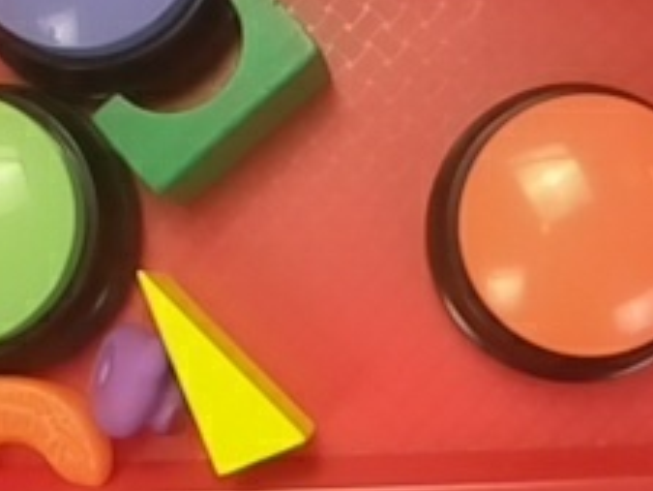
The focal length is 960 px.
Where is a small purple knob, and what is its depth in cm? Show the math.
Position in the image: (134, 382)
Endpoints: (120, 325), (143, 433)
Size in pixels = sqrt((143 - 120)^2 + (433 - 325)^2) = 110 px
Actual size ≈ 3.1 cm
Distance from the camera = focal length * actual size / size in pixels = 960 * 3.1 / 110 = 27.1 cm
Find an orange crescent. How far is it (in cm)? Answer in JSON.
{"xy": [4, 434], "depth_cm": 26.7}
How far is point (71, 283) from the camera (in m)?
0.254
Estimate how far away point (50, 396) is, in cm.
26.6
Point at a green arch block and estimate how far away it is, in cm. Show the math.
Position in the image: (219, 108)
Endpoints: (131, 169), (296, 23)
Size in pixels = sqrt((296 - 131)^2 + (169 - 23)^2) = 220 px
Actual size ≈ 6.2 cm
Distance from the camera = focal length * actual size / size in pixels = 960 * 6.2 / 220 = 27.1 cm
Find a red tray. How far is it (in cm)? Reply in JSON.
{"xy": [433, 445], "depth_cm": 28.3}
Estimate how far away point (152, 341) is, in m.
0.270
